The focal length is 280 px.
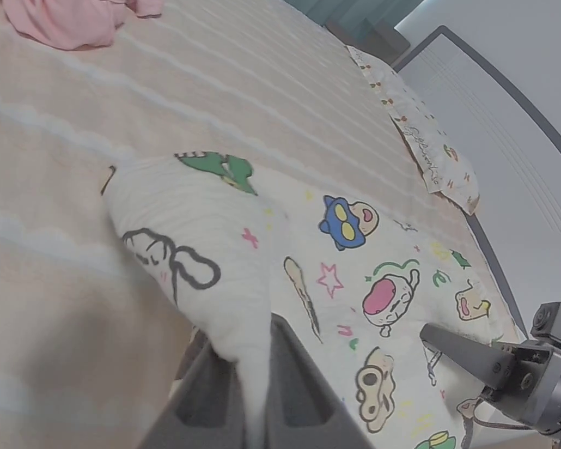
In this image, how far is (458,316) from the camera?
7.36 inches

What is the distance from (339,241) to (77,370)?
0.548 ft

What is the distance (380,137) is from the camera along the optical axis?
2.151ft

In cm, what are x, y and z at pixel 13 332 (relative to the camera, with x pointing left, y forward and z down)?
(11.8, 9.5, 5.6)

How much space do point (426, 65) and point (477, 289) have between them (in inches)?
55.93

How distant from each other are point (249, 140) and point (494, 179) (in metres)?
1.055

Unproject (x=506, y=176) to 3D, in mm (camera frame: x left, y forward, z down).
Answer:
(-837, 885, -140)

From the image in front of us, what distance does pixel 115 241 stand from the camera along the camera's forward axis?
0.150m

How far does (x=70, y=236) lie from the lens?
13.2 centimetres

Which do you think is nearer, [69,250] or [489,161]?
[69,250]

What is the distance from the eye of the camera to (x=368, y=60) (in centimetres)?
98.4

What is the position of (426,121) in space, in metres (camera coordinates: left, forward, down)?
(-0.487, 0.838, -0.319)

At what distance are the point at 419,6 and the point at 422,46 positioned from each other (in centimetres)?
36.6

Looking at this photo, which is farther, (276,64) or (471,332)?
(276,64)

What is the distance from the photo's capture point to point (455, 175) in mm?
768

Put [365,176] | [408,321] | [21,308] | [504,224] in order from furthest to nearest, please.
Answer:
[504,224] → [365,176] → [408,321] → [21,308]

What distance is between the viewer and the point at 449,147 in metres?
0.776

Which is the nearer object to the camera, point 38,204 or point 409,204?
point 38,204

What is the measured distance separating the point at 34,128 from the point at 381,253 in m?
0.255

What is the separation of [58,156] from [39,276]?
7.8 centimetres

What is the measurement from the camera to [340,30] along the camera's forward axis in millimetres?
1398

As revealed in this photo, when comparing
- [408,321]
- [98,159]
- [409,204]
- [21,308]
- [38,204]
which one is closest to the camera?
[21,308]

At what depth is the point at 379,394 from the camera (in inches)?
5.95
